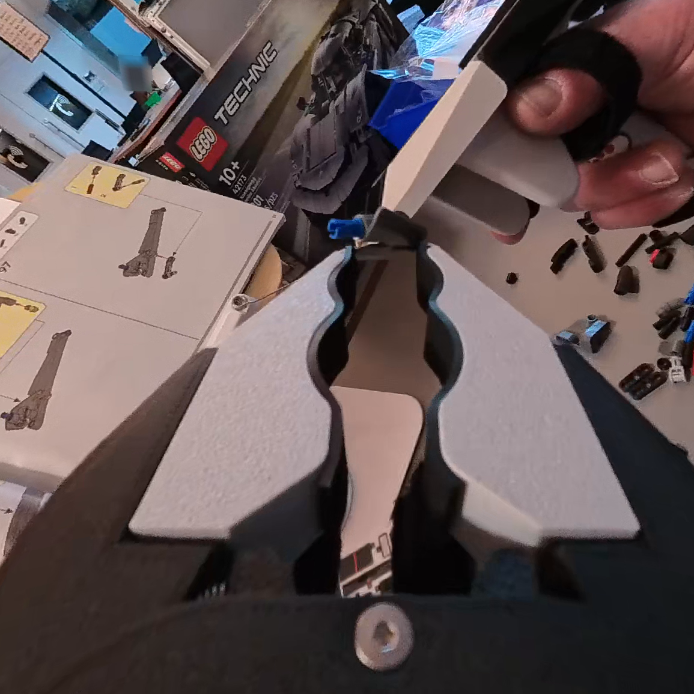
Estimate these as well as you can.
Question: Tell me the depth offset from pixel (228, 365) to pixel (97, 390). (in cm)
Answer: 23.3 cm

Question: Looking at this photo, what's the depth of pixel (645, 324) in cm?
Answer: 31.5 cm

Question: From the camera's point of view, is pixel (487, 553) or pixel (21, 432) farther away?
Answer: Pixel (21, 432)

Question: Is the gap between the camera and pixel (79, 244) smaller than 50 cm?
Answer: Yes

Question: Along the viewing direction, how far away is pixel (148, 423) in cm?
Answer: 8.3 cm

